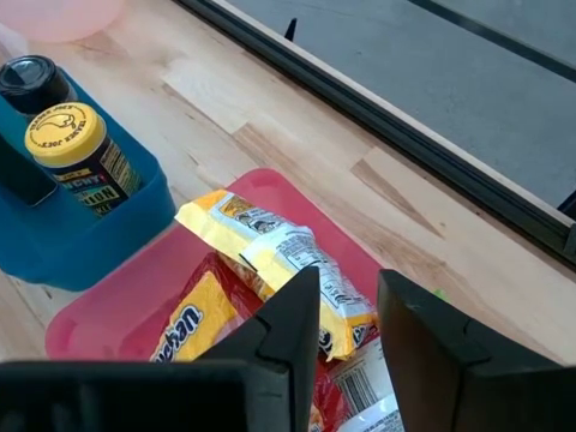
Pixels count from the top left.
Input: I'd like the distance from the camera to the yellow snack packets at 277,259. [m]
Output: Estimated at 0.199 m.
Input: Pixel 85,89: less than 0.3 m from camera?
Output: No
